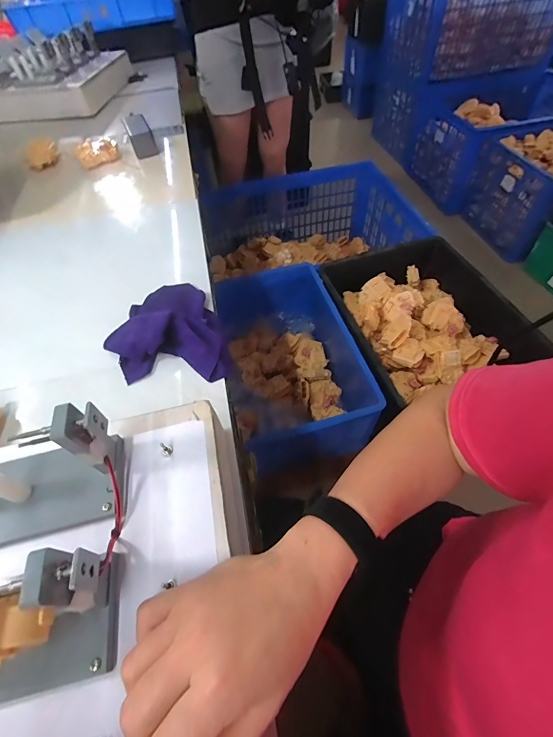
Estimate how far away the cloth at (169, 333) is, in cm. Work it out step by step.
Endpoints: (103, 345), (227, 346)
True span ≈ 16.7 cm
Span in the image = √((227 − 103)² + (346 − 345)²) = 124 px
Focal length ≈ 340 px
Depth = focal length × true span ÷ span in the image = 340 × 16.7 ÷ 124 = 45.8 cm
